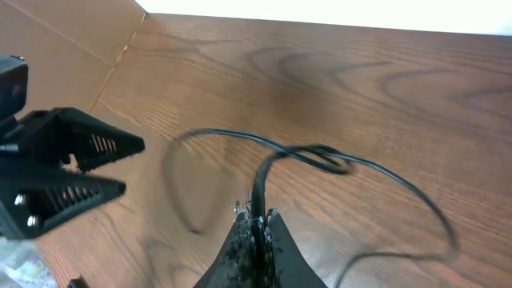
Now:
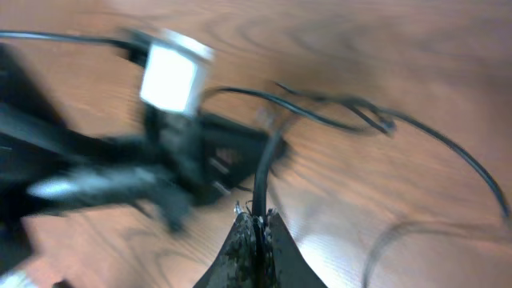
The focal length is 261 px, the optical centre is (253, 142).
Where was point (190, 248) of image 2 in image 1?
[204, 266]
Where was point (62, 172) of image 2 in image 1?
moved
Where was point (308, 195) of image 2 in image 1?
[329, 230]
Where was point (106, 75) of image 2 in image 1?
[147, 89]
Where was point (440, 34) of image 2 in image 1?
[478, 88]
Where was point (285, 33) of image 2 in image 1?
[321, 69]
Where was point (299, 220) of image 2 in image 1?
[317, 254]
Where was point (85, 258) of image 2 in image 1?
[103, 259]
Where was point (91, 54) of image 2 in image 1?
[137, 68]
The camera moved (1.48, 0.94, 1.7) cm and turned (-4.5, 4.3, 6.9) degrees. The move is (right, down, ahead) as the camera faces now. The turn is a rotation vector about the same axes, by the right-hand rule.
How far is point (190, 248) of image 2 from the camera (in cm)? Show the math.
Same point in image 1: (204, 266)
Lens distortion: small
Without the rotation = (204, 266) rotated by (4.5, -4.3, -6.9) degrees = (199, 249)
Parallax in x = 199 - 190 = 9 px, too small to triangulate
Depth ≈ 46.5 cm
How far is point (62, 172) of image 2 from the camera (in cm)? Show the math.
Same point in image 1: it moved, so can't triangulate
Depth ≈ 17.0 cm
